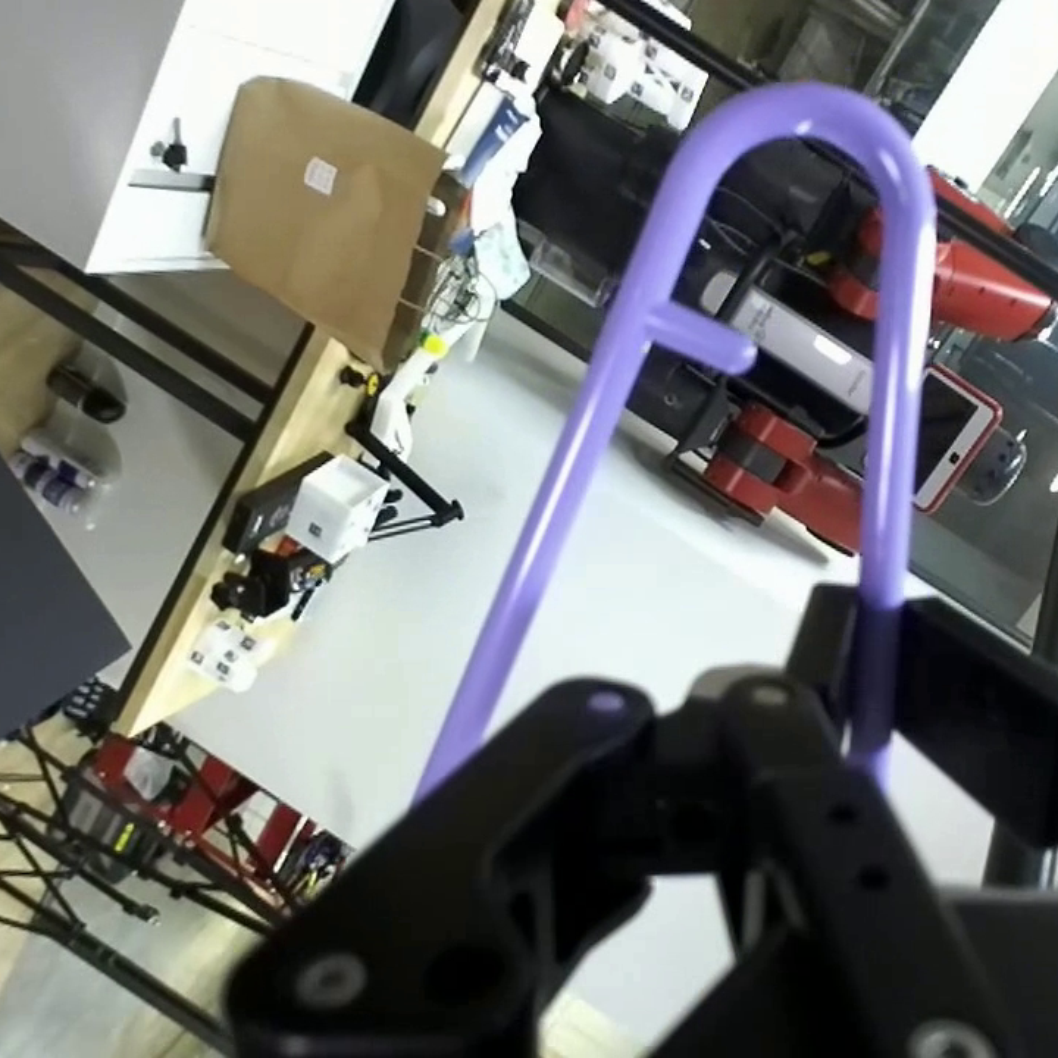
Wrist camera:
The brown cardboard box measures 0.9 ft across.
From the lens, the brown cardboard box is about 4.3 ft away.
